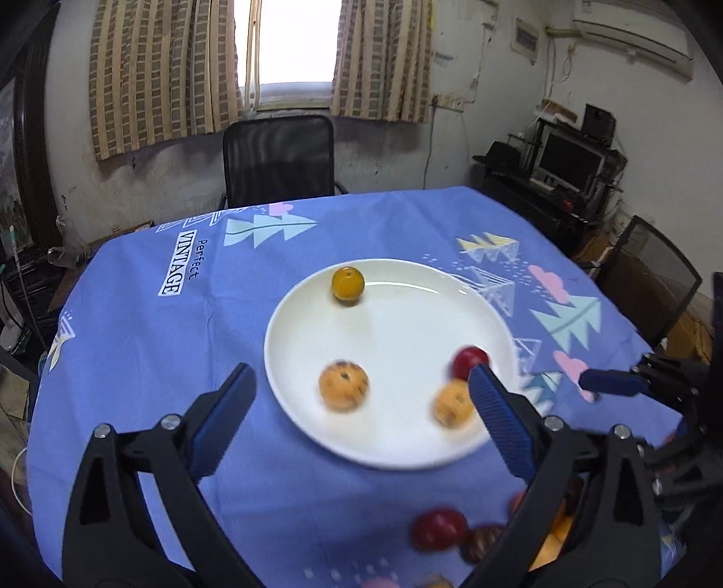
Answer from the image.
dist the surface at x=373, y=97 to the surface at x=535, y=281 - 993 millimeters
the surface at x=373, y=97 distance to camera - 968 millimeters
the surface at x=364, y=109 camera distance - 996 millimeters
